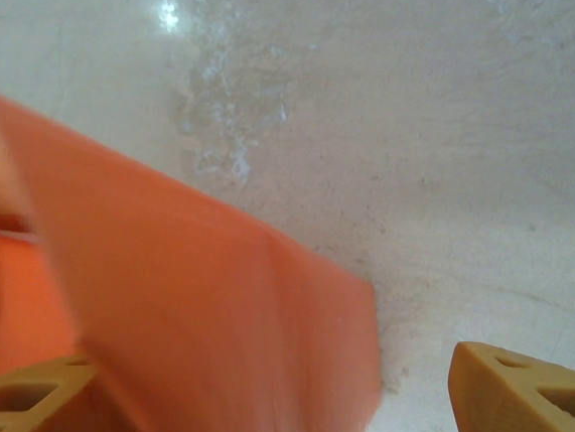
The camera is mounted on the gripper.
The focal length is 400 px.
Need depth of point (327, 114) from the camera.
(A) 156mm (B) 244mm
(B) 244mm
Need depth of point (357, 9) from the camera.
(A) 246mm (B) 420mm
(A) 246mm
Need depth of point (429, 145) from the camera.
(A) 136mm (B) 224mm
(B) 224mm
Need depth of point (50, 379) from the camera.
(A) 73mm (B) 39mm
(A) 73mm
